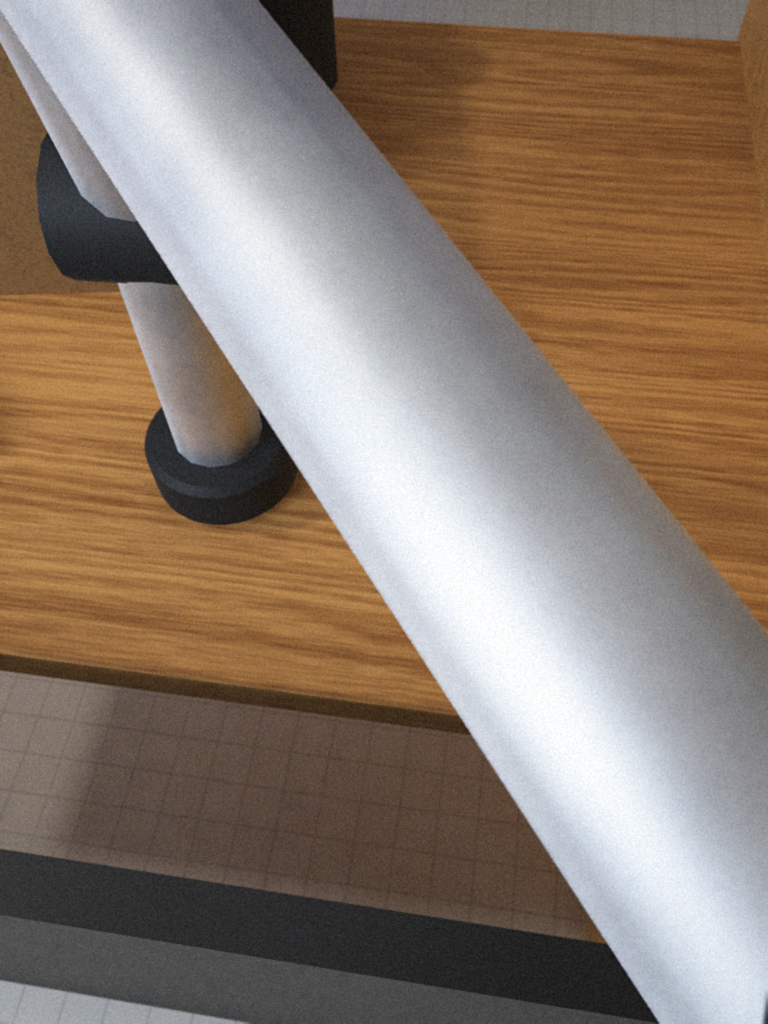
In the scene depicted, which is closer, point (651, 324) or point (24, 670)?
point (24, 670)

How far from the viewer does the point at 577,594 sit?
0.409 ft

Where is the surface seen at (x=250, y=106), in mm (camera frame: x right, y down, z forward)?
(-24, -73, 158)

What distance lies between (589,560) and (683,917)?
0.048m

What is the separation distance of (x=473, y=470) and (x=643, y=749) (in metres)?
0.046

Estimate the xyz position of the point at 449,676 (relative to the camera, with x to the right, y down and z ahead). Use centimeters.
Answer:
(1.0, 2.6, 13.8)

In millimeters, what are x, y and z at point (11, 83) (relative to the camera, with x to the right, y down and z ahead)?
(-199, -229, 470)

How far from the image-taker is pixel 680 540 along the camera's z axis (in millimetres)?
134

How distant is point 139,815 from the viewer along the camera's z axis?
106.2 centimetres

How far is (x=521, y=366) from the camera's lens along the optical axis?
143 millimetres

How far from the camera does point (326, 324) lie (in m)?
0.144

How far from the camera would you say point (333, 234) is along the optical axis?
0.484ft

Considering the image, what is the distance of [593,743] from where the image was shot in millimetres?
121

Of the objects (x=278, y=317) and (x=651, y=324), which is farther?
(x=651, y=324)

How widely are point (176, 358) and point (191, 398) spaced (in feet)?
0.093

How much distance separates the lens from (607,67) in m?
0.728

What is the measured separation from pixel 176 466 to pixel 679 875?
1.291 feet

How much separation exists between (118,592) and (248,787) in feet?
2.215

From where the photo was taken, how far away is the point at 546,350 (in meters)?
0.559

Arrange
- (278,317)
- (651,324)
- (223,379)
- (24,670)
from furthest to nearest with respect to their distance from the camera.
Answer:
(651,324), (24,670), (223,379), (278,317)

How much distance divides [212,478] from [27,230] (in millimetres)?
223

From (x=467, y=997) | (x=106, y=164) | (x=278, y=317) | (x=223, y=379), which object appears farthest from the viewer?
(x=223, y=379)
